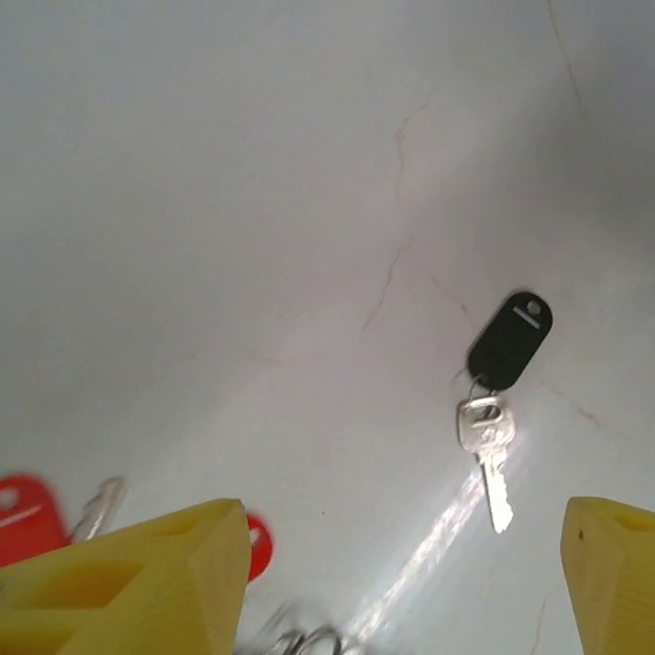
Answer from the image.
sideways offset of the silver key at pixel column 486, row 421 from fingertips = Right: 0.03 m
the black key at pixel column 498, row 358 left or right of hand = Right
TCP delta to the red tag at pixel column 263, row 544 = Left: 0.05 m / down: 0.07 m / forward: 0.06 m
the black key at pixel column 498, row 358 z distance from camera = 0.22 m
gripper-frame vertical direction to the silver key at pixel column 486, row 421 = Down
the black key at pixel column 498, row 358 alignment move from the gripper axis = Right: 0.04 m / down: 0.04 m
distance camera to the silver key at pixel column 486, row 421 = 0.22 m
